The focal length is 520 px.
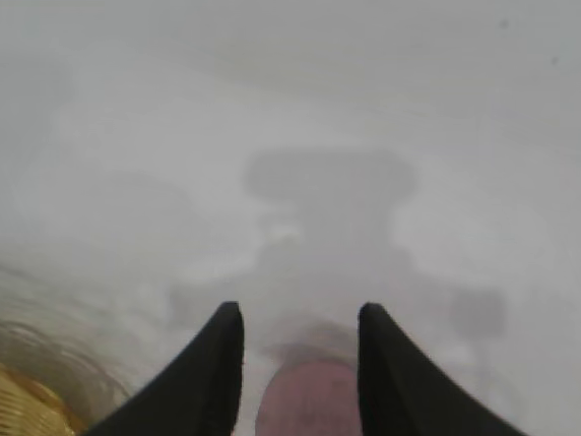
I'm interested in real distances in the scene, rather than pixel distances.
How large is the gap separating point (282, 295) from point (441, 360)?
0.091 m

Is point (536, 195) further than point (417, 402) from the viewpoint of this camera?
Yes

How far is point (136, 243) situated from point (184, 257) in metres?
0.028

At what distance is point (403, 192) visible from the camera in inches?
11.08

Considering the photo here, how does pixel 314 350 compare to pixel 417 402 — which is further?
pixel 314 350

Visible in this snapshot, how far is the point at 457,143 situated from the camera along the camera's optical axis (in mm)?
281

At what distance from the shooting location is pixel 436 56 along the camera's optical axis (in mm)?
284

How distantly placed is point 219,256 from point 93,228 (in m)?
0.073

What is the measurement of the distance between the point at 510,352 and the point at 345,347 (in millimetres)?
86

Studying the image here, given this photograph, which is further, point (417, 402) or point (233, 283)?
point (233, 283)

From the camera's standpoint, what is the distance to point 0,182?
0.303m

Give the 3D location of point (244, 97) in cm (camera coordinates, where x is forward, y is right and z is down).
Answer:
(29.2, -2.6, -6.8)

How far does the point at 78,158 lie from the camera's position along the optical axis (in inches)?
11.75

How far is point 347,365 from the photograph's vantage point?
27.8cm

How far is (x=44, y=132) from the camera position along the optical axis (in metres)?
0.301

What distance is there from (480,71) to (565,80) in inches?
1.75

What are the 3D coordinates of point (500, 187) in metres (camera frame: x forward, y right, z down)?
(0.278, 0.113, -0.016)

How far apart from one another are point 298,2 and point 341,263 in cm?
14.8

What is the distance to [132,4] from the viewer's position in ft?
0.985

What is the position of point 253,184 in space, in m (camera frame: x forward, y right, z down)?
(0.288, -0.021, -0.019)

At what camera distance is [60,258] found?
0.974 feet
